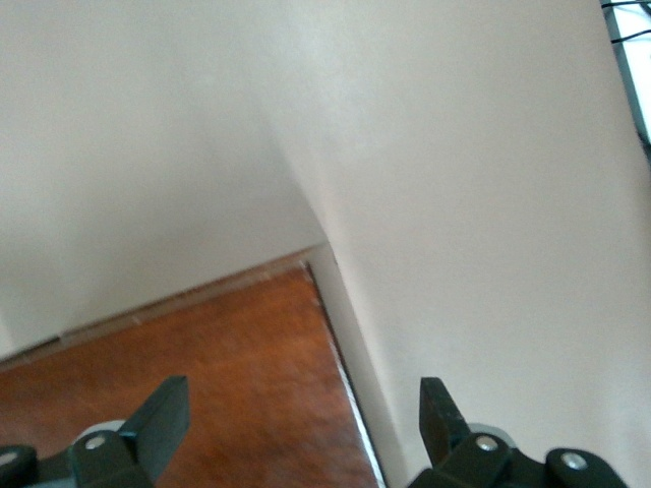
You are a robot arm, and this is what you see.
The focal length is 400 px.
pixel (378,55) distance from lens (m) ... 0.43
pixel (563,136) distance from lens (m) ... 0.42
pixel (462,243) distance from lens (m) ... 0.44
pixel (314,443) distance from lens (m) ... 0.24
